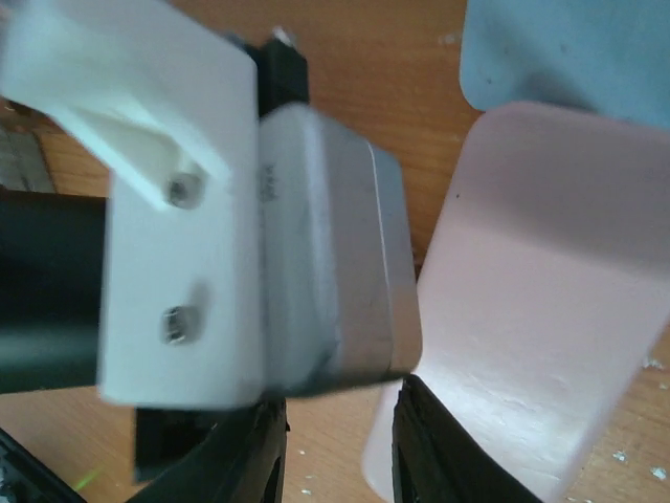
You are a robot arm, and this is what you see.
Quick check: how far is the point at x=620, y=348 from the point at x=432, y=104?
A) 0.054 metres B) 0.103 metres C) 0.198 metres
B
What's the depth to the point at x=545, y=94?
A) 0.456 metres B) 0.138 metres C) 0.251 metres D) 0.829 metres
B
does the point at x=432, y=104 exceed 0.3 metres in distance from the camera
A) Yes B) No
B
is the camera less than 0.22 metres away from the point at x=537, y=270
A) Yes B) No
A
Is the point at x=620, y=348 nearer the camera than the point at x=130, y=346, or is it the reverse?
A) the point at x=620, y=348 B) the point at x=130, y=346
B
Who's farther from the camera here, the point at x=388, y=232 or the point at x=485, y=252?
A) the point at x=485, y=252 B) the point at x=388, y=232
A
